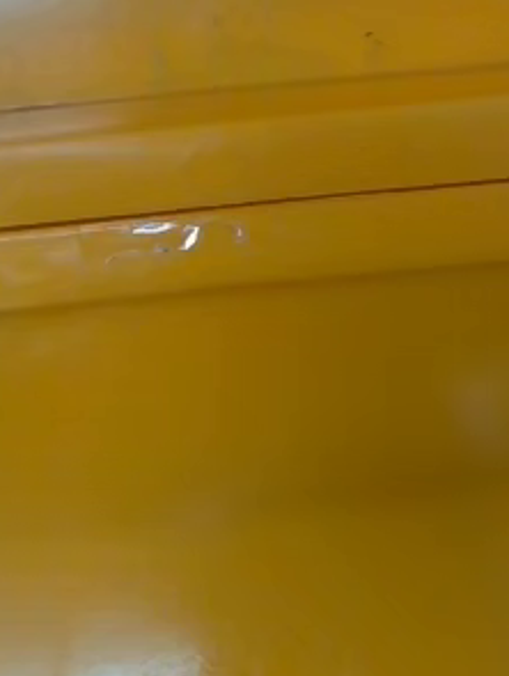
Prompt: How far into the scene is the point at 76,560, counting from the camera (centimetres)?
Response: 25.8 centimetres

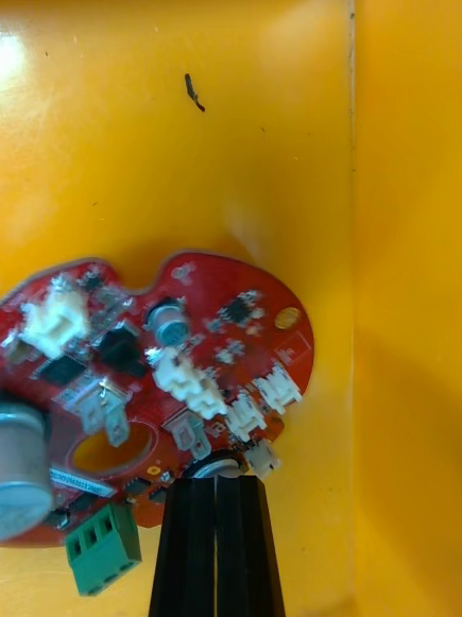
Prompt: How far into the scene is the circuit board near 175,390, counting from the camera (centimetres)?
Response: 8.8 centimetres

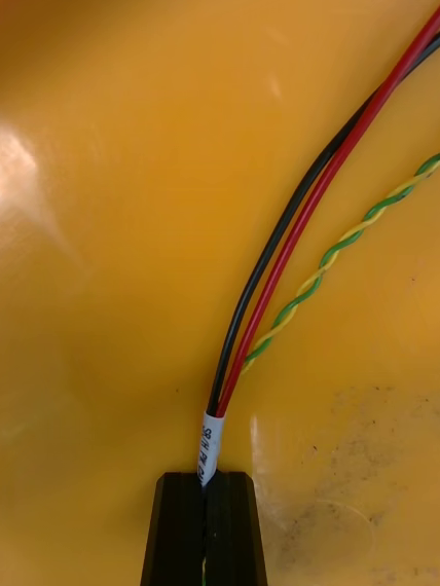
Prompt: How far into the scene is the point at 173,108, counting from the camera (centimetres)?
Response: 6.7 centimetres

